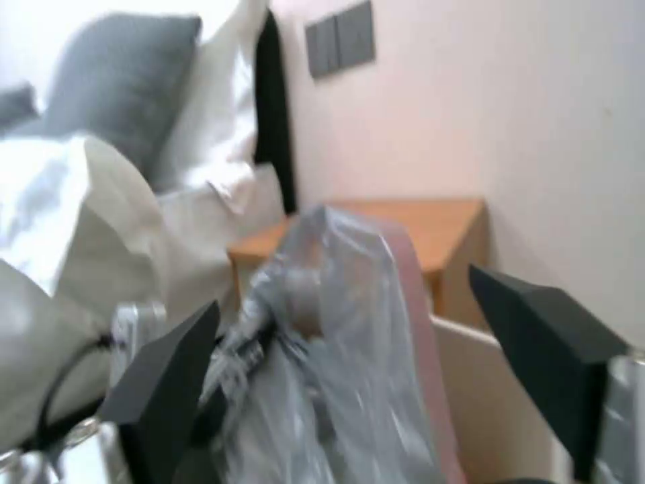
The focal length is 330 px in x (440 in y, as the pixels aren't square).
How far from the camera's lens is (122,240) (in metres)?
0.427

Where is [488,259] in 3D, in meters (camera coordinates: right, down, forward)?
(0.337, 0.023, 0.669)

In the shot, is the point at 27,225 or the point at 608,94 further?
the point at 608,94

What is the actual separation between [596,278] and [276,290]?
1.918 feet

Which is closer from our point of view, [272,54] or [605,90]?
[605,90]

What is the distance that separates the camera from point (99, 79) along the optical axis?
651 millimetres

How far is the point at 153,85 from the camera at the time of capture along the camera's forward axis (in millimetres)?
666

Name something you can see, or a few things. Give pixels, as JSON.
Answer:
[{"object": "garbage bag", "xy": [336, 323]}]

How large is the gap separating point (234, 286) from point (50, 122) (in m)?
0.466

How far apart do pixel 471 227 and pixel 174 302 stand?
0.512 m

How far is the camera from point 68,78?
67.9cm

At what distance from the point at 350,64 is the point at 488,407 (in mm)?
631

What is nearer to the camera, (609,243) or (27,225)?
(27,225)

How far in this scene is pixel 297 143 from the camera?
34.45 inches

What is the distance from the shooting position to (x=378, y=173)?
76.4 centimetres

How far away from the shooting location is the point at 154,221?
1.583 feet

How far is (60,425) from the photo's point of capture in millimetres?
437

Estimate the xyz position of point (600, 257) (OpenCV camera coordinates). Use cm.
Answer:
(48.1, 1.7, 56.3)
